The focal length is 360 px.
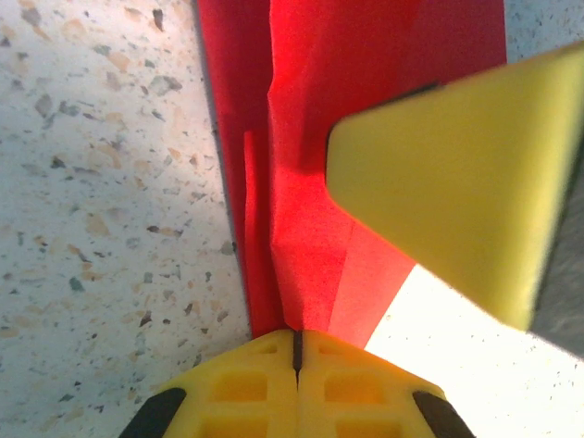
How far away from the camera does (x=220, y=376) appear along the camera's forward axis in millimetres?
69

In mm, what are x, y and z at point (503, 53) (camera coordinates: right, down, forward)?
(70, -55, 119)

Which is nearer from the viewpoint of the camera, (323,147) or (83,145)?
(83,145)

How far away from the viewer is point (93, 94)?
6.5 centimetres

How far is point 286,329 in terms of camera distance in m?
0.092

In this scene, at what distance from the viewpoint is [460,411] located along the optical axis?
14.2 cm

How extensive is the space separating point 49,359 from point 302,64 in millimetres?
81

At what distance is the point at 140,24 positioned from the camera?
0.067 metres

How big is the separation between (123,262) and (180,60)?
0.042m

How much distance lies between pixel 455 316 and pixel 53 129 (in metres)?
0.132

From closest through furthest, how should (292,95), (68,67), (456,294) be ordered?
(68,67) → (292,95) → (456,294)

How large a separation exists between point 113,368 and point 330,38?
0.290 ft

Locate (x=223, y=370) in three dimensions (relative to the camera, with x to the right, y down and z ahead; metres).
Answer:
(-0.013, 0.029, 0.070)

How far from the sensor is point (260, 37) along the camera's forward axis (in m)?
0.077

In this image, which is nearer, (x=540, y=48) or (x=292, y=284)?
(x=292, y=284)

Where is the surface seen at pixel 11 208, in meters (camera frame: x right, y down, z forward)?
(-0.049, -0.002, 0.062)

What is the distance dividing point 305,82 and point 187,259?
4.9 centimetres

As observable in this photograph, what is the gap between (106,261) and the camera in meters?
0.071

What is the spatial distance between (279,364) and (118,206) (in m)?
0.044

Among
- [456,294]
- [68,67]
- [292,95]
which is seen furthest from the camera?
[456,294]

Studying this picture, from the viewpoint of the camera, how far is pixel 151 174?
0.236 feet

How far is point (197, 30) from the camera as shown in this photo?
72 mm

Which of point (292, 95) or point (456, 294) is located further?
point (456, 294)
